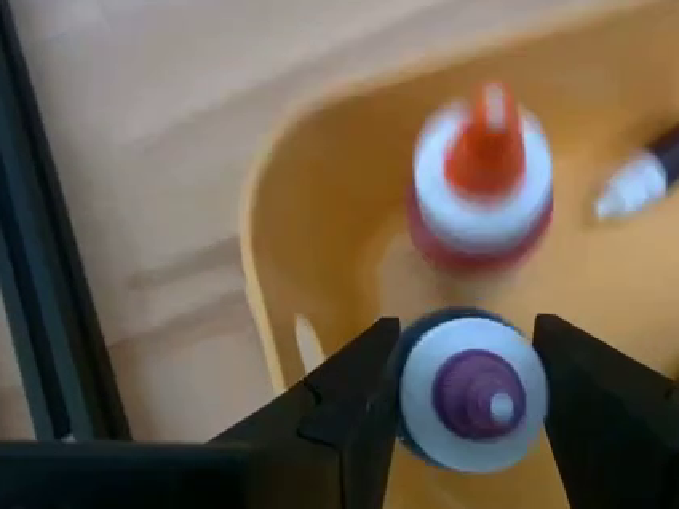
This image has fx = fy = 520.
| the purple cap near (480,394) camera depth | 8.2 centimetres |
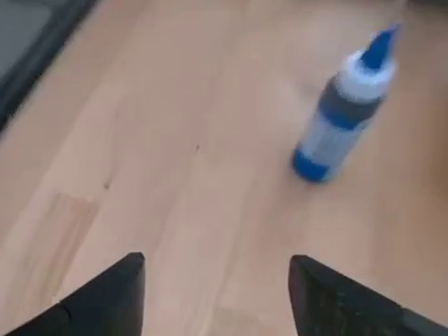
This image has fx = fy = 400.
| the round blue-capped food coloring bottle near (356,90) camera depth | 23.1 centimetres |
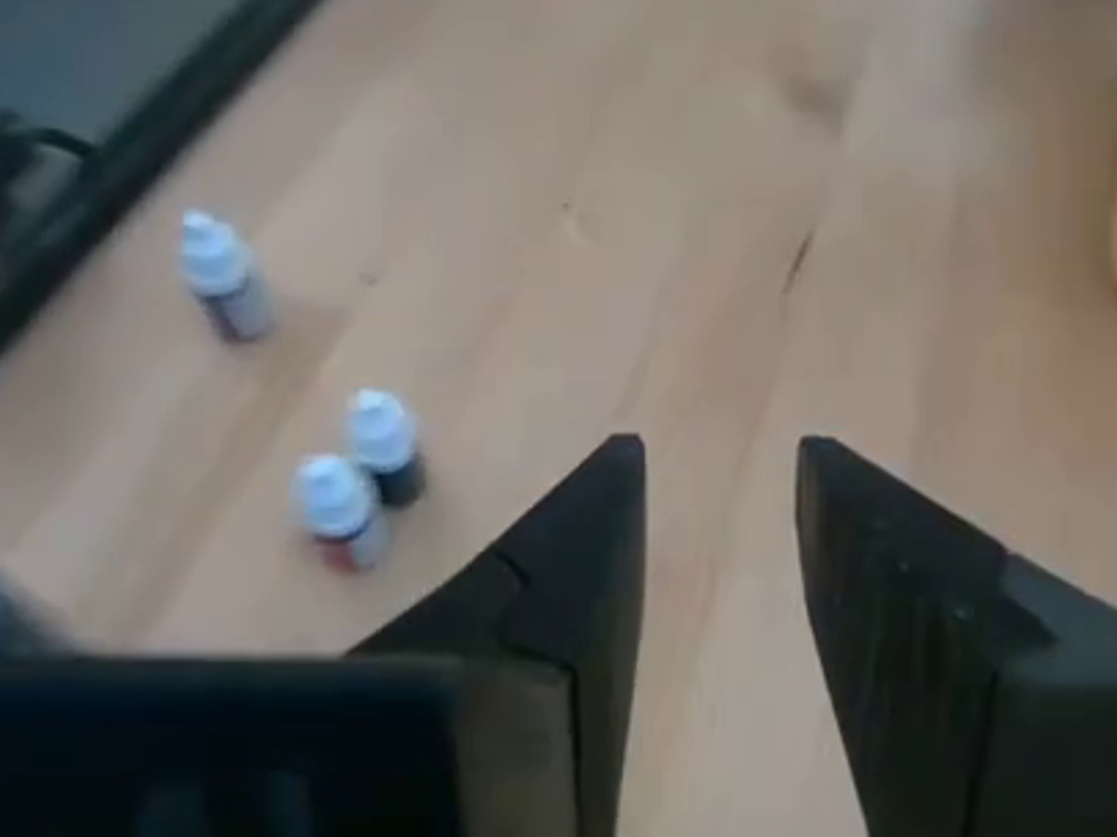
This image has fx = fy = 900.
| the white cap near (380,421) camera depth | 22.0 centimetres |
